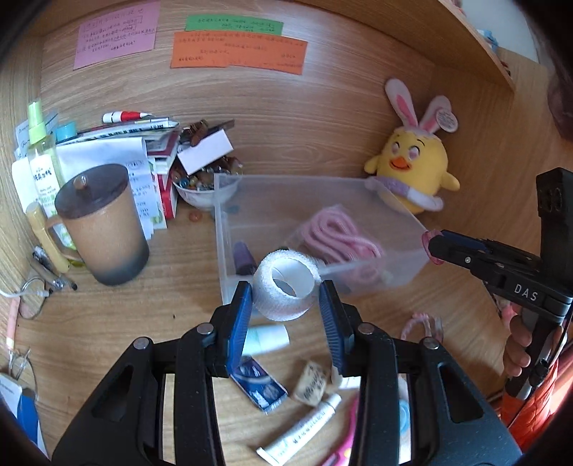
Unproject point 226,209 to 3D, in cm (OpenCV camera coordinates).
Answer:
(-8.3, -3.2, 29.7)

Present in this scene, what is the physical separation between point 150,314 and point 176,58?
33.9 centimetres

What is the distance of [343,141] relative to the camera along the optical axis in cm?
40.9

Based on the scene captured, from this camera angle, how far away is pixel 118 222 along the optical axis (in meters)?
0.16

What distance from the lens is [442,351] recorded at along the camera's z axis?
0.05 m

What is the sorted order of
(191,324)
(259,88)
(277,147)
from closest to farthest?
1. (191,324)
2. (259,88)
3. (277,147)

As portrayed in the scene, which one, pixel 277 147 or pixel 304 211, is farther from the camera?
pixel 277 147

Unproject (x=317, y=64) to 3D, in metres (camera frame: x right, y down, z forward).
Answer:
(0.052, -0.281, 0.288)

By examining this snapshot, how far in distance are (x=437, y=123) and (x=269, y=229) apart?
395 mm

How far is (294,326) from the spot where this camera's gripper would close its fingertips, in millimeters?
100

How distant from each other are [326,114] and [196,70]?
0.24 metres

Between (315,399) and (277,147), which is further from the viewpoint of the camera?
(277,147)

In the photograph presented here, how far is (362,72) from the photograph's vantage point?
1.031 ft

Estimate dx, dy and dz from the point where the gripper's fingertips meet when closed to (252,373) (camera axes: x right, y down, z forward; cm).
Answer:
(-2.9, 8.6, 2.8)

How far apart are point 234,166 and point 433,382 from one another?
1.076 feet

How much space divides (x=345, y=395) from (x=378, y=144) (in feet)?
1.55

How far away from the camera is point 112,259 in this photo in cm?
17.1

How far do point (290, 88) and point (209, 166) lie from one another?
0.605 feet

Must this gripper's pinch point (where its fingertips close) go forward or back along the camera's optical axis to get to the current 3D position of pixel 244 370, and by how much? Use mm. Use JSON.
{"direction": "forward", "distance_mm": 29}

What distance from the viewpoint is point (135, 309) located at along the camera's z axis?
18.2cm

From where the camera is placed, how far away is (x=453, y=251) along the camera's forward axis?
0.14 metres

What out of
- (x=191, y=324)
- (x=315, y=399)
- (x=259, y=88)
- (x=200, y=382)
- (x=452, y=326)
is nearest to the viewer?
(x=200, y=382)

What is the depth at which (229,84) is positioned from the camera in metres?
0.28

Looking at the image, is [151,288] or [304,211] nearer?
[151,288]

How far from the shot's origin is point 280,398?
145 millimetres

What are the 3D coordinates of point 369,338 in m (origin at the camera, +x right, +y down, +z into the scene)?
(0.029, 0.037, 0.066)

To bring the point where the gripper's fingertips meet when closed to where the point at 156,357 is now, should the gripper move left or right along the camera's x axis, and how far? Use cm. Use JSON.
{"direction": "left", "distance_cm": 4.7}
